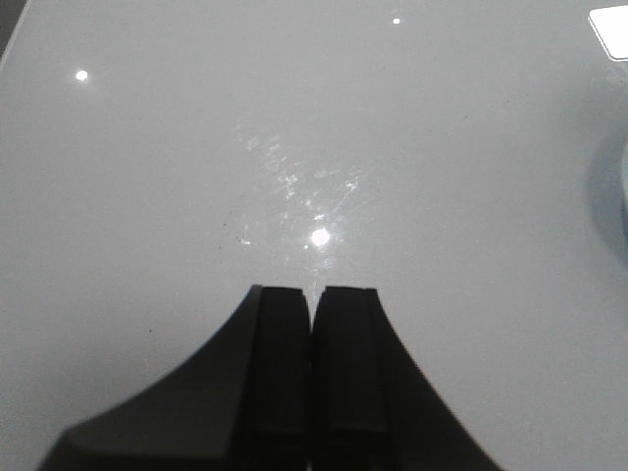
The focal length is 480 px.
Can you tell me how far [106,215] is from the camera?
1.305ft

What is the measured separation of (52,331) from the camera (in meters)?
0.346

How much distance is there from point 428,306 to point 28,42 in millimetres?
521

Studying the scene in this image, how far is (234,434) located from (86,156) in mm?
429

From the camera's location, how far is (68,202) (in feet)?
1.345

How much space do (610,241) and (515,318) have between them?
0.295ft

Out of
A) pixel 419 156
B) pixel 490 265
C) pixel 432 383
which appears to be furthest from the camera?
pixel 419 156

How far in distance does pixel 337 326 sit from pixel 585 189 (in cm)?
32.5

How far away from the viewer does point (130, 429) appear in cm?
6.4

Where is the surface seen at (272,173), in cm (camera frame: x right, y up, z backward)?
(-3.5, 3.4, -40.0)

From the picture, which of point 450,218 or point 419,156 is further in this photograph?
point 419,156

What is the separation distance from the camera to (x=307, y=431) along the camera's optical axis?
71 millimetres

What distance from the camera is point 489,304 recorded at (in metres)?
0.318

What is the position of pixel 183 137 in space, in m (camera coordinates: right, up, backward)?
(-0.119, 0.069, -0.435)

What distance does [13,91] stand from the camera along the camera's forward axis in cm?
50.0

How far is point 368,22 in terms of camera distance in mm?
491

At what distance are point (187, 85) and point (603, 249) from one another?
0.381 m

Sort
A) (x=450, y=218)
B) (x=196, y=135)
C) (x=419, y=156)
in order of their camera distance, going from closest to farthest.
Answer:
(x=450, y=218) < (x=419, y=156) < (x=196, y=135)

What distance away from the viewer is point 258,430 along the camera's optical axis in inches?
2.79

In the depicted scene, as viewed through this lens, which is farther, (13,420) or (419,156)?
(419,156)

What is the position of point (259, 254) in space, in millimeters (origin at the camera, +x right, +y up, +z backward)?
(-41, -31, -359)

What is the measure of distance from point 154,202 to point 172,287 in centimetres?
8.2
